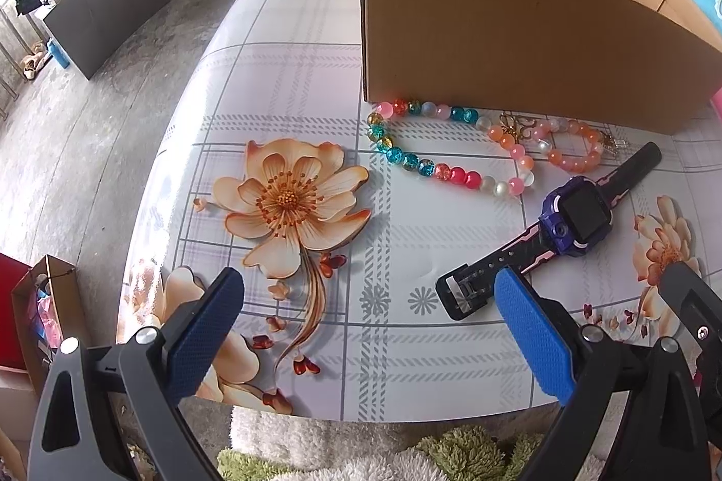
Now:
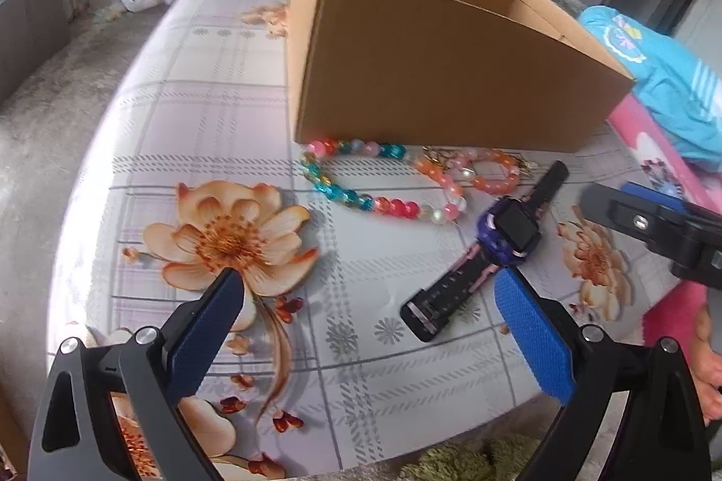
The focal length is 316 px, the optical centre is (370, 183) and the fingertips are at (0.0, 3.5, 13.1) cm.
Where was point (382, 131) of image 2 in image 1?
[454, 93]
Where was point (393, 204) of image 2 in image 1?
[454, 172]
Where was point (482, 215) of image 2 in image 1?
[550, 195]
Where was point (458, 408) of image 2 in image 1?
[469, 392]
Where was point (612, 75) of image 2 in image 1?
[713, 54]
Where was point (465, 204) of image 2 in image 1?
[533, 180]
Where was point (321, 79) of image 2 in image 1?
[379, 43]
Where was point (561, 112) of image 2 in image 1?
[654, 88]
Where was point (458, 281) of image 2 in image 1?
[506, 262]
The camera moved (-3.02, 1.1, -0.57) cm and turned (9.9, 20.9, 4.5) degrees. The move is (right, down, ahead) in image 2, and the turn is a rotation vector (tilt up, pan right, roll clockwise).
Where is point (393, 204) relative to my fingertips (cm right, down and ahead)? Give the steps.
Match in image 1: (454, 172)
Lens distortion: small
Corrected for the turn = (454, 172) rotated by (-9.9, -20.9, -4.5) degrees = (338, 225)
Shift in x = 338 - 393 = -55 px
Pixels from centre = 338 - 370 = -32 px
Depth = (focal length * move right - pixels from centre * move ahead) / shift = (316 * (-3.02) - (-32) * (-0.57)) / (-55) = (-954.32 - 18.24) / (-55) = -972.56 / (-55) = 17.7 cm
Right of the camera = (x - centre x) * depth / focal length = (393 - 370) * 17.7 / 316 = 1.3 cm
Down from the camera = (y - centre y) * depth / focal length = (204 - 183) * 17.7 / 316 = 1.2 cm
Offset = (right, down, depth) - fingertips = (1.3, 1.2, 17.7) - (0.0, 3.5, 13.1) = (1.3, -2.3, 4.6) cm
If I closed now, would that point be between the fingertips? no
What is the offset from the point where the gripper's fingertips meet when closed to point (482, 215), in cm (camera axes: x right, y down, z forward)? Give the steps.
Match in image 1: (550, 195)
Lens distortion: too large to triangulate
Estimated depth ≈ 19.2 cm
Right of the camera ≈ 7.2 cm
Down from the camera ≈ 2.1 cm
Offset = (right, down, depth) - fingertips = (7.2, 2.1, 19.2) - (0.0, 3.5, 13.1) = (7.2, -1.4, 6.1) cm
If I closed now, would that point be between the fingertips? no
